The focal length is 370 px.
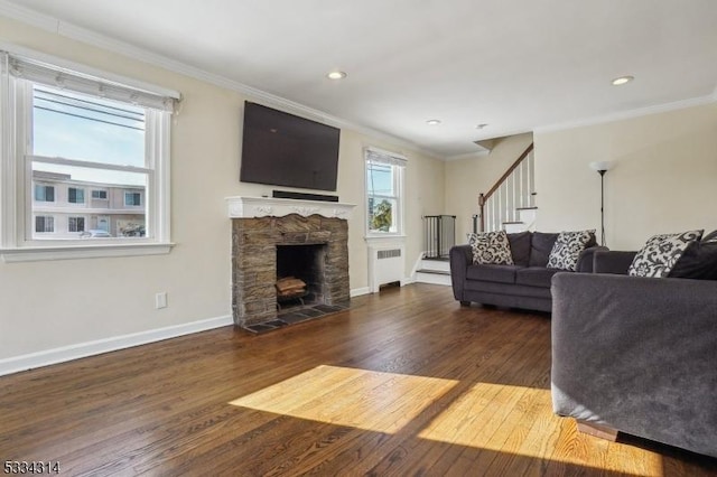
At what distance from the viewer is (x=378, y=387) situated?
2.19 m

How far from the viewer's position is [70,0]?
7.66ft

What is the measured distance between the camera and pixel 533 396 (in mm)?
2055

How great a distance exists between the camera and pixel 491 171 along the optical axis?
6836 mm

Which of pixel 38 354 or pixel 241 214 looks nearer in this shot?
pixel 38 354

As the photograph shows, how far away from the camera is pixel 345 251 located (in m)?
4.71

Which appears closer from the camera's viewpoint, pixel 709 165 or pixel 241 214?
pixel 241 214

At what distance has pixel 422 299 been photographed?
4.88 m

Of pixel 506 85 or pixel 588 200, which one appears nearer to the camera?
pixel 506 85

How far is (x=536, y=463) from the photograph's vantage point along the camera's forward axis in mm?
1470

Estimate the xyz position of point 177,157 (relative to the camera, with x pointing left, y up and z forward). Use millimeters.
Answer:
(1615, 725, 3260)

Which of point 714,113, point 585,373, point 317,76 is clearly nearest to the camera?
point 585,373

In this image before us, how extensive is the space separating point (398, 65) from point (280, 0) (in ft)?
4.11

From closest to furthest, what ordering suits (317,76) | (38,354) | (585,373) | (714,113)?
(585,373), (38,354), (317,76), (714,113)

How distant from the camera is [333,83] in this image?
3.67 m

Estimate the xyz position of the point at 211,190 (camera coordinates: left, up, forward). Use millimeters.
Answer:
(1422, 460, 3525)

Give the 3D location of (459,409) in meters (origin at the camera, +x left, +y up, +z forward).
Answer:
(-0.53, -0.90, 1.92)

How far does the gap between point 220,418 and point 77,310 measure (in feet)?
5.51

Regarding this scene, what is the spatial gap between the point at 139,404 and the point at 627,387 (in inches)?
93.7

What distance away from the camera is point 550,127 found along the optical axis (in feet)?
17.0

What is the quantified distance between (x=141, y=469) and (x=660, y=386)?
6.87ft

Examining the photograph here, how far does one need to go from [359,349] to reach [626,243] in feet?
13.0

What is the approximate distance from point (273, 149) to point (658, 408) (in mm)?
3676
